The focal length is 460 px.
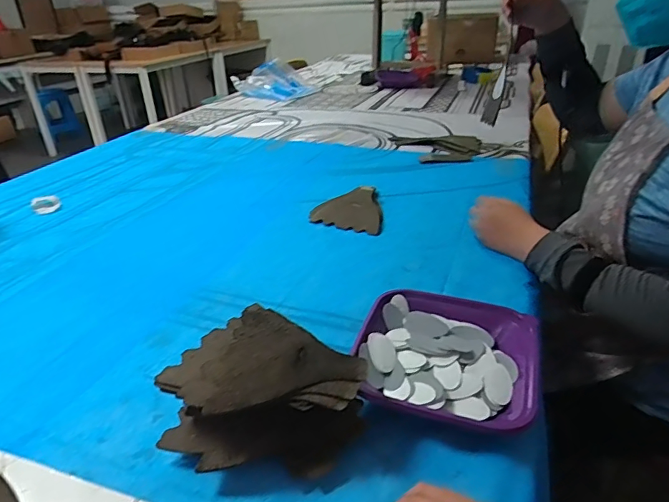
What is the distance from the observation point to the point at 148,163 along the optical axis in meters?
1.141

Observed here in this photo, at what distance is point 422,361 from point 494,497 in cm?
14.1

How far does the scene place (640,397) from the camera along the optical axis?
72.8 cm

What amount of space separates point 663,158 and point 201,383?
2.068 feet

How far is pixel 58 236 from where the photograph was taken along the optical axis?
809mm

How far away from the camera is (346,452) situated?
41.7 cm

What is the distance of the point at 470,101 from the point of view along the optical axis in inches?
62.52

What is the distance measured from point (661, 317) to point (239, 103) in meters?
1.563

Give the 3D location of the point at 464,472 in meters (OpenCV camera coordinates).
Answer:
(0.112, 0.192, 0.403)

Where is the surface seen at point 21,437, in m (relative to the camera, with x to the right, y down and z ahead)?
(-0.308, 0.183, 0.445)

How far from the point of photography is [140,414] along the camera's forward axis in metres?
0.467

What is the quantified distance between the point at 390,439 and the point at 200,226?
538 millimetres

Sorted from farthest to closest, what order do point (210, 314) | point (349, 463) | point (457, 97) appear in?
point (457, 97), point (210, 314), point (349, 463)

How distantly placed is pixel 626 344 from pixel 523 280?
18.6 centimetres

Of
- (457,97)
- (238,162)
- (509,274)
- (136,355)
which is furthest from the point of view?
(457,97)

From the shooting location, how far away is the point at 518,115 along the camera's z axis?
1461 mm

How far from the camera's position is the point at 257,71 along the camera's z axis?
188.2 centimetres

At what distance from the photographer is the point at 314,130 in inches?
54.09

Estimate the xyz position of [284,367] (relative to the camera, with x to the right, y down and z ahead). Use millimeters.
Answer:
(-44, 104, 410)

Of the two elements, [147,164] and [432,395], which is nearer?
[432,395]

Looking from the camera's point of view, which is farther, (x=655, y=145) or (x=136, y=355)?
(x=655, y=145)

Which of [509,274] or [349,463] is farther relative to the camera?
[509,274]

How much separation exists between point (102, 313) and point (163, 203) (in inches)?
14.42
